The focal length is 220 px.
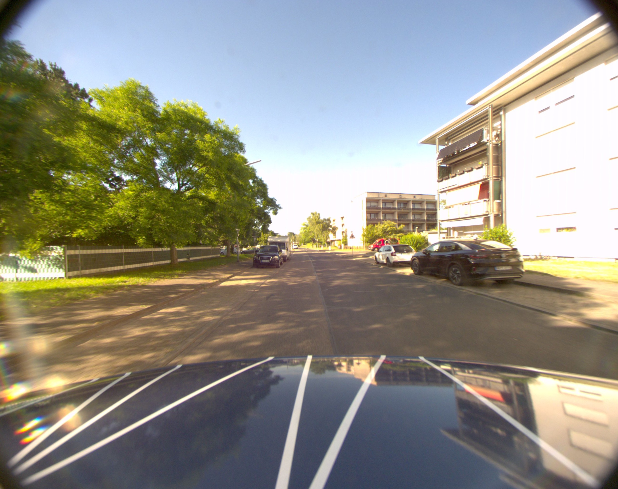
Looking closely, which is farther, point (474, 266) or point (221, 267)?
point (221, 267)

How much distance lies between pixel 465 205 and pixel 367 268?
1349 cm

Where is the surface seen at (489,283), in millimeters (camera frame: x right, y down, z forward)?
(5450, 1115, 6601)

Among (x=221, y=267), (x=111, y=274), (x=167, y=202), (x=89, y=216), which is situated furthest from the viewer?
(x=221, y=267)

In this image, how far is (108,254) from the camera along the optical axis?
12.1 metres

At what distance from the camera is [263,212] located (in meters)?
22.4

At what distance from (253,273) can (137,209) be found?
6.49 metres

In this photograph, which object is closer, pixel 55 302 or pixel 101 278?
pixel 55 302

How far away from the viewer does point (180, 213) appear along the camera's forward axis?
10765 mm

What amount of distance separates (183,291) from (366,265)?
1255cm

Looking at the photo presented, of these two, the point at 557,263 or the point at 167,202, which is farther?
the point at 557,263

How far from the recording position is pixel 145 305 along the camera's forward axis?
6072 millimetres

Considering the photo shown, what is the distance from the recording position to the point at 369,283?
29.6 feet

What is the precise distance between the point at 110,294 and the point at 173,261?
7.56 meters

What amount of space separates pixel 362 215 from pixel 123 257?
46324mm

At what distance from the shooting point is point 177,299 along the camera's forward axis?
22.4 feet

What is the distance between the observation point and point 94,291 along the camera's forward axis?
24.0ft

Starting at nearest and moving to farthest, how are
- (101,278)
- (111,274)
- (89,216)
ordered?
(89,216) → (101,278) → (111,274)

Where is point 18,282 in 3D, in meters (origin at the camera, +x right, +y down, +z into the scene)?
(-13.67, 1.64, 10.16)

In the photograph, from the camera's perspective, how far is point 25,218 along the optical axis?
17.9ft

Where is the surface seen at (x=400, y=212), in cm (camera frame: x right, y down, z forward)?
(2248, -852, 5414)

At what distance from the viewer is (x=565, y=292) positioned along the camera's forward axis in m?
6.16

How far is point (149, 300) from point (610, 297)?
12533 mm
